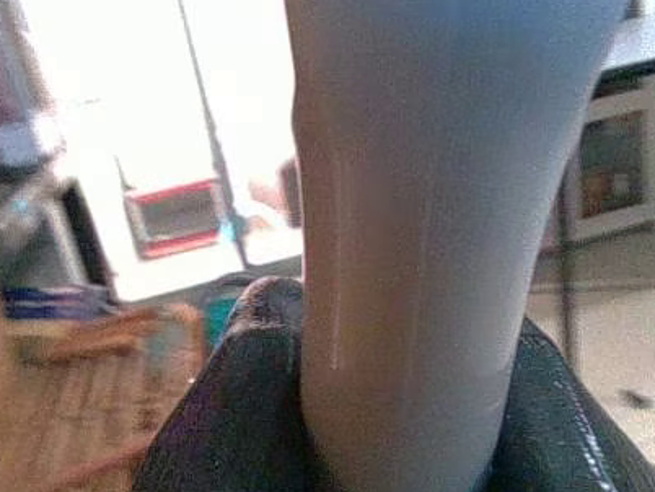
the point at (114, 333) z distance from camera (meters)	0.982
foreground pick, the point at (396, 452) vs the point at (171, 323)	point at (396, 452)
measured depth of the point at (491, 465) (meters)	0.064
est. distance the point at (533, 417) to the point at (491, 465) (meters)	0.006
